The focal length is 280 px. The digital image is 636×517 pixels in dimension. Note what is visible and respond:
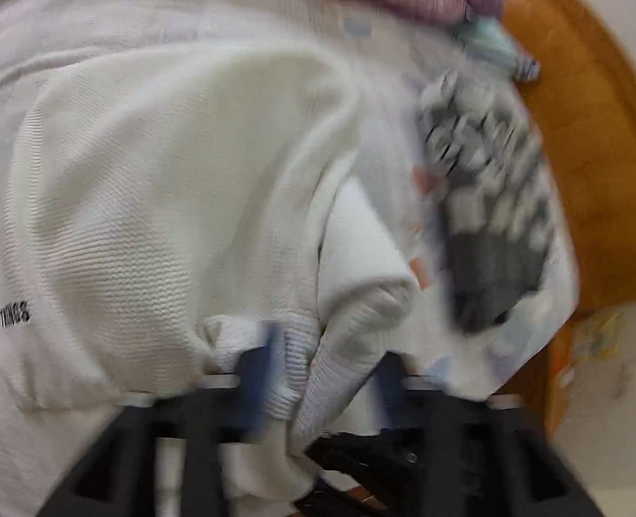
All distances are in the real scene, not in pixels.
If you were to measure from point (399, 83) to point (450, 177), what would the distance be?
215mm

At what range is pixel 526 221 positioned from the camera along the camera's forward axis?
0.371 meters

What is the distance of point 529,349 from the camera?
0.479 m

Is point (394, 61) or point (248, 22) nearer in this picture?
point (248, 22)

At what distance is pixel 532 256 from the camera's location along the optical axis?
1.262ft

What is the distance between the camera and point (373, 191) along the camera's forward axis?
1.067ft

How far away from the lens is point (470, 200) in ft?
1.021

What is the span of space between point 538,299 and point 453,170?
1.549 ft

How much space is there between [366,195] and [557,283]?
2.478ft

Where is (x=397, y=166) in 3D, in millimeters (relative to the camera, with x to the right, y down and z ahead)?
(107, -125, 353)

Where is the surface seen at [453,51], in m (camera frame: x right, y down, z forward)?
(0.403, -0.619, 0.594)

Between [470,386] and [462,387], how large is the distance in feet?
0.082

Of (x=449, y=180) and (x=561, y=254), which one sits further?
(x=561, y=254)

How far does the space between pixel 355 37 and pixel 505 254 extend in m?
0.442

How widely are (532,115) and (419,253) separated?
3.080 feet

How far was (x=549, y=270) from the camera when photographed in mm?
592

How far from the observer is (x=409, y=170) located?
0.362 meters

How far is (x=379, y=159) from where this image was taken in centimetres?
33.9

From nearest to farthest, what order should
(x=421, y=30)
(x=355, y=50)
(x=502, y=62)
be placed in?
(x=355, y=50) → (x=421, y=30) → (x=502, y=62)

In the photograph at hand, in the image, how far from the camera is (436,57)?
515mm

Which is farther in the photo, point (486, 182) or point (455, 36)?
point (455, 36)

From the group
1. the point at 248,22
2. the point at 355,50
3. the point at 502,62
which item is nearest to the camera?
the point at 248,22

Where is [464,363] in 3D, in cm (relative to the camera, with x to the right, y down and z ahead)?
(22.3, 16.0, 36.3)
